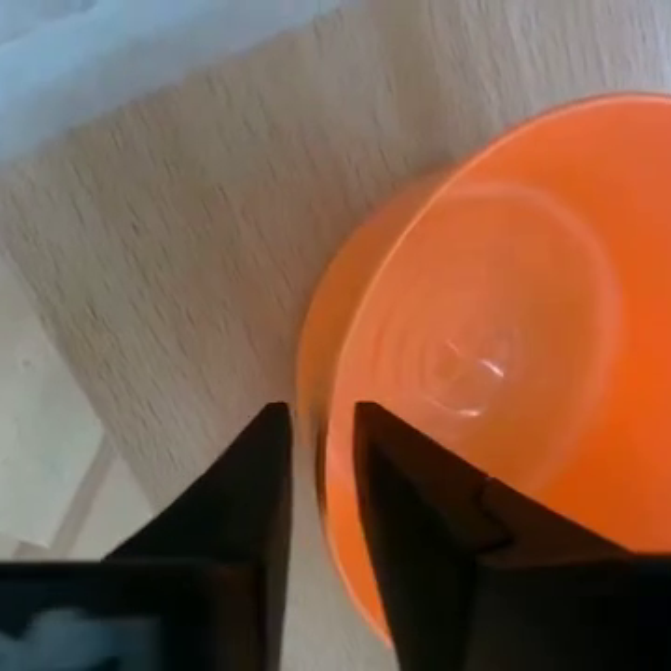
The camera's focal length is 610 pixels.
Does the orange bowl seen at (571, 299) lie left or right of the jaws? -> right
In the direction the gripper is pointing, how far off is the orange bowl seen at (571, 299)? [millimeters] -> 50
